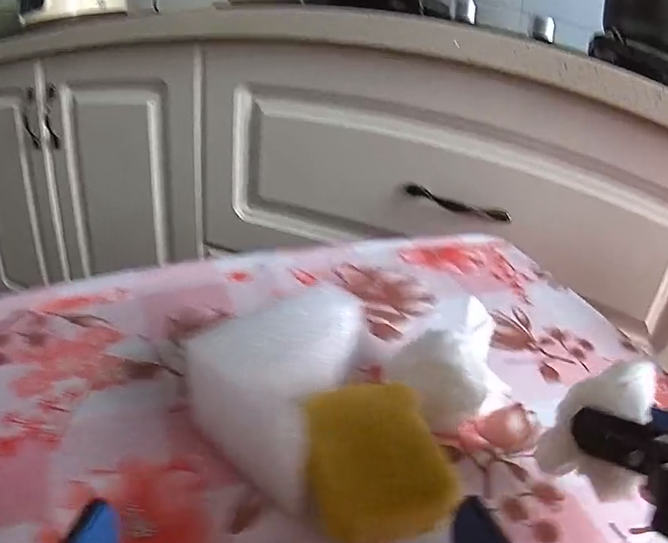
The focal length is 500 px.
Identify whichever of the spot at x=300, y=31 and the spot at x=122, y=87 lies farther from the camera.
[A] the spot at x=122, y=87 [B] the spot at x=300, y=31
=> [A]
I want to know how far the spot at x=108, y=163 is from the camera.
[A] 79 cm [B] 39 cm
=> [A]
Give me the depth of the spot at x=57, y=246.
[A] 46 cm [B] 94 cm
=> [B]
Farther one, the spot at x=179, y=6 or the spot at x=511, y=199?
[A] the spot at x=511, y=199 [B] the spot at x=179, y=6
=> [B]
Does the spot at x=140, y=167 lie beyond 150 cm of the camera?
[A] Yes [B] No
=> [B]
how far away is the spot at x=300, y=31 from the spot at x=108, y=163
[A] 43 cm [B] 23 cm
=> [A]
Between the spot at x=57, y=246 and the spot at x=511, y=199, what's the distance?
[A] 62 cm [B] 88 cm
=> [B]
